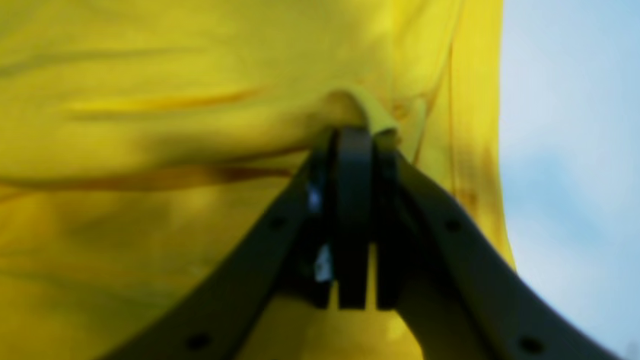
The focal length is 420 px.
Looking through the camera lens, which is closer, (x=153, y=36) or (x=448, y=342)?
(x=448, y=342)

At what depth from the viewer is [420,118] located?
0.129 meters

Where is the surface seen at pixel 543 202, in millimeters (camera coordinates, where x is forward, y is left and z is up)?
(142, -81, -8)

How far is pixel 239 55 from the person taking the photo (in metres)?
0.137

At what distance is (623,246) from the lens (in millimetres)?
140

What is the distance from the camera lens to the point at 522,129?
139 millimetres

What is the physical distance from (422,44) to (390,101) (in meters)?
0.020

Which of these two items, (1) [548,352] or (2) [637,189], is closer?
(1) [548,352]

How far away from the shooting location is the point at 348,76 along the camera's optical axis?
0.434 ft

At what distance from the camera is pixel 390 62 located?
0.129 meters

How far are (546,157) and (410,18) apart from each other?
68mm

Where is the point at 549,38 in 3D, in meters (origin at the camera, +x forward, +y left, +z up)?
(0.133, -0.077, 0.047)

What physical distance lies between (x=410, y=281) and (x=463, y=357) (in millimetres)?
25

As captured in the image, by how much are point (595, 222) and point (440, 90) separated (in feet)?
0.249

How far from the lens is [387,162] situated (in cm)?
9.7

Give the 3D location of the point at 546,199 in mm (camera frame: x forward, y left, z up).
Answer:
(142, -81, -7)

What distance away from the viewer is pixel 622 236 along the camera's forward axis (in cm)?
14.0

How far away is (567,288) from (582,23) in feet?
0.308

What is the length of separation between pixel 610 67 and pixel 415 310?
0.111 m

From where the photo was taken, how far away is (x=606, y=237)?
0.462 ft
